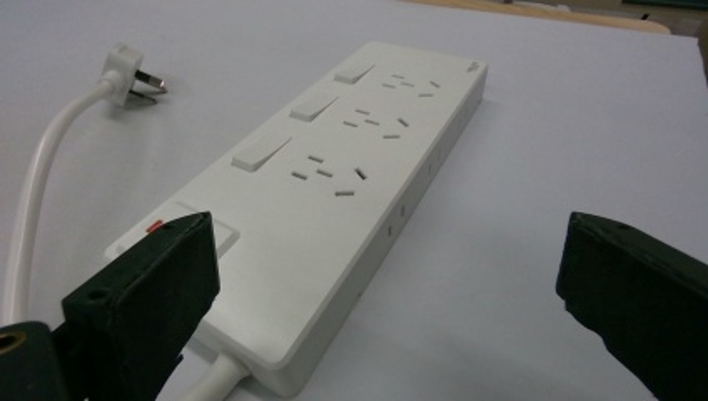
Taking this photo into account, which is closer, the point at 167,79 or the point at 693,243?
the point at 693,243

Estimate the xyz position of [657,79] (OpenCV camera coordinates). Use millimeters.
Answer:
(211, -84, 250)

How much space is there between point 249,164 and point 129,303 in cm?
10.7

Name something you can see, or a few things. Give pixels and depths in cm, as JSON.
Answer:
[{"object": "plug", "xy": [126, 71], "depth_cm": 23.0}, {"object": "strip", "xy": [368, 176], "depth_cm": 15.7}]

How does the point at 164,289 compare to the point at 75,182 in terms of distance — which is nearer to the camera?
the point at 164,289

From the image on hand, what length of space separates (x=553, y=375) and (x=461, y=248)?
57 millimetres

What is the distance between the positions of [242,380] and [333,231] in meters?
0.06

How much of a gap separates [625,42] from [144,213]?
1.211 feet

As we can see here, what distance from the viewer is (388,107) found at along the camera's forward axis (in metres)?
0.19

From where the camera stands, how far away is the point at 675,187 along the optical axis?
178 millimetres

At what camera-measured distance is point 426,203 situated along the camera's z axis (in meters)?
0.18

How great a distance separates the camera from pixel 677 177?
0.599 ft

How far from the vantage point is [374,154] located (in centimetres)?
16.7

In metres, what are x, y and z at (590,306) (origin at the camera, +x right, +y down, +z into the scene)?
(0.052, 0.023, 0.079)

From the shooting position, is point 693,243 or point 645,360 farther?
point 693,243

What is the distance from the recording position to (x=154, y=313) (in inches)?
2.61

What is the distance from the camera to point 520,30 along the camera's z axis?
31.9 cm

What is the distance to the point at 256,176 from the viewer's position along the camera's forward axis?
0.16 meters
